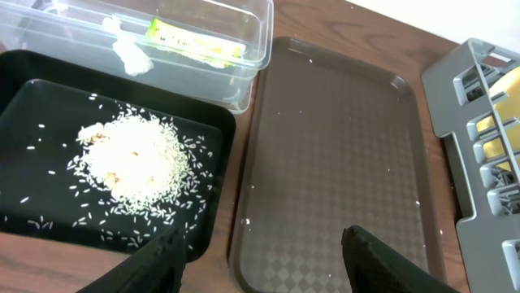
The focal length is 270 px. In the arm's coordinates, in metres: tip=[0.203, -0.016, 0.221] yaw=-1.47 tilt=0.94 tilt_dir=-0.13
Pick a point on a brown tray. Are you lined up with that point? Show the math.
Brown tray: pixel (336, 172)
Going straight down, the gripper lands at: (198, 262)
Gap right in the image ≈ 0.188 m
Gap up in the image ≈ 0.128 m
Image right, in the arm's axes = (cos(yaw), sin(yaw)) = (cos(-1.47), sin(-1.47)) = (0.101, -0.995)
Image up, in the arm's axes = (-sin(yaw), cos(yaw)) = (0.995, 0.101)
Move = gap right × image right + gap up × image up = 0.188 × (0.101, -0.995) + 0.128 × (0.995, 0.101) = (0.146, -0.174) m
New position = tip + move = (0.203, -0.016) + (0.146, -0.174) = (0.349, -0.190) m
Distance to move = √(0.146² + (-0.174)²) = 0.227 m
Lined up (within 0.02 m)? 0.227 ≥ 0.02, so no
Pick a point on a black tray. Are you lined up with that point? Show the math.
Black tray: pixel (47, 86)
Going straight down, the gripper lands at: (198, 262)
Gap right in the image ≈ -0.208 m
Gap up in the image ≈ 0.197 m
Image right, in the arm's axes = (cos(yaw), sin(yaw)) = (cos(-1.47), sin(-1.47)) = (0.101, -0.995)
Image up, in the arm's axes = (-sin(yaw), cos(yaw)) = (0.995, 0.101)
Move = gap right × image right + gap up × image up = -0.208 × (0.101, -0.995) + 0.197 × (0.995, 0.101) = (0.175, 0.227) m
New position = tip + move = (0.203, -0.016) + (0.175, 0.227) = (0.378, 0.211) m
Distance to move = √(0.175² + 0.227²) = 0.287 m
Lined up (within 0.02 m)? 0.287 ≥ 0.02, so no
